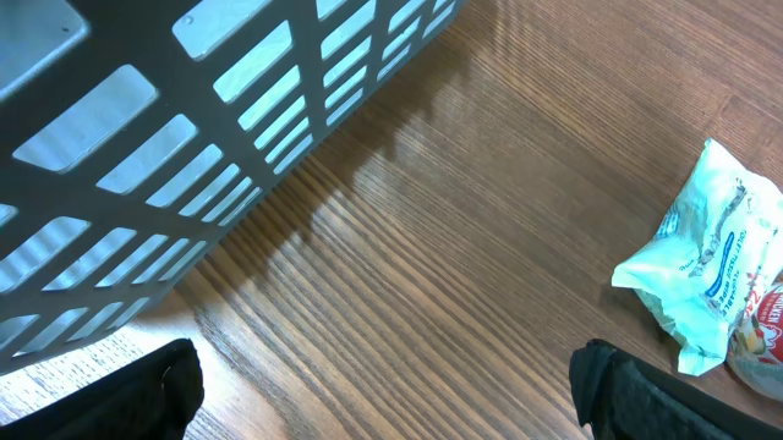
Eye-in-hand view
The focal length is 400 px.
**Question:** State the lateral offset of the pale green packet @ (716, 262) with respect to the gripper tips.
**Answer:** 17.8 centimeters right

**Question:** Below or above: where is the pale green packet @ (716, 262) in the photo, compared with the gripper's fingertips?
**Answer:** above

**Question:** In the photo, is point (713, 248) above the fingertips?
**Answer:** yes

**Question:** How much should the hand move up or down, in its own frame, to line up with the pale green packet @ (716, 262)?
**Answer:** 4.3 centimeters down

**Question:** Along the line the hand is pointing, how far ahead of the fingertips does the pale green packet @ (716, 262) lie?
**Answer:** 11.3 centimeters

